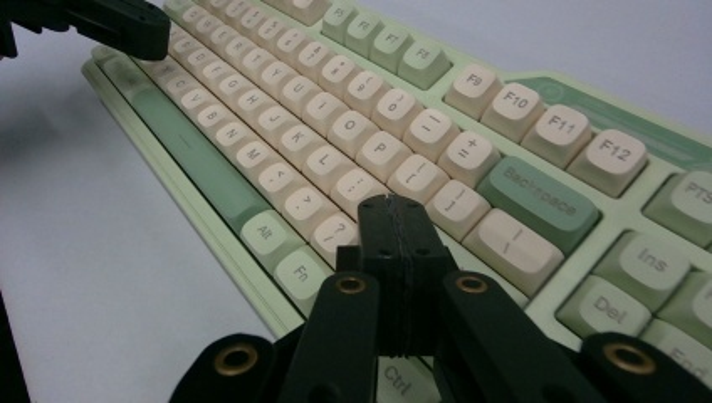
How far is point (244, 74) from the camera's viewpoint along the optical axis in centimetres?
19.8

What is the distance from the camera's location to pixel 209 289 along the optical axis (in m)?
0.163

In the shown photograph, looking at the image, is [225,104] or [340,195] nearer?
[340,195]

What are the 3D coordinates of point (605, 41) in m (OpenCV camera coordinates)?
(0.136, -0.087, 0.196)

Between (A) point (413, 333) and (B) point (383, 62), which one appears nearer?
(A) point (413, 333)

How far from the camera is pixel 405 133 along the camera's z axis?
14.9cm

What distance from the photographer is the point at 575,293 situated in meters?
0.111

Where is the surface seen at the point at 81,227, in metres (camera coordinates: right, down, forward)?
(-0.149, 0.014, 0.197)

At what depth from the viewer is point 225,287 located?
0.162 metres

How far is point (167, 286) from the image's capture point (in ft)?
0.551

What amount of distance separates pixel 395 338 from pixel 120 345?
14.3cm

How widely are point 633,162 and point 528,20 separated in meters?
0.138

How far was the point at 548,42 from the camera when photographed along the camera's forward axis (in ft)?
0.667

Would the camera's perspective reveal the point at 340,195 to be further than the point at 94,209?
No

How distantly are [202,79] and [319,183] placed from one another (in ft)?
0.348

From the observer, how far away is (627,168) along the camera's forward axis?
0.116m

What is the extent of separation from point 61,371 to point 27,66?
27.2 cm
